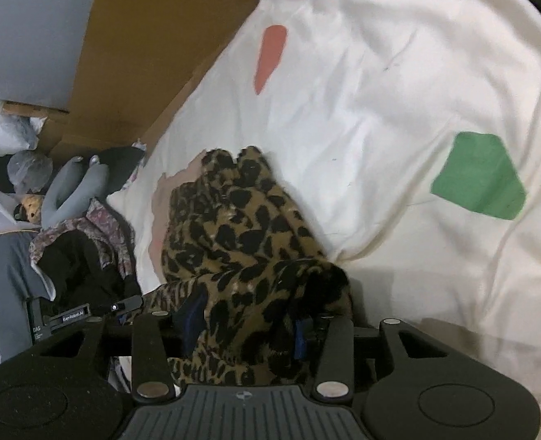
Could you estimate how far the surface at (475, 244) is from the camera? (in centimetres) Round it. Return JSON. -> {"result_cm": 11}
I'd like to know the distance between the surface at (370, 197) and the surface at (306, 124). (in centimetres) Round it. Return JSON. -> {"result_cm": 8}
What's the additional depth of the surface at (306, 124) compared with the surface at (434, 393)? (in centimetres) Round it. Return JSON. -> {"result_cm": 17}
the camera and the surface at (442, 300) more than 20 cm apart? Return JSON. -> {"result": false}
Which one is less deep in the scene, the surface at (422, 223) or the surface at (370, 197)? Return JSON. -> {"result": "surface at (422, 223)"}
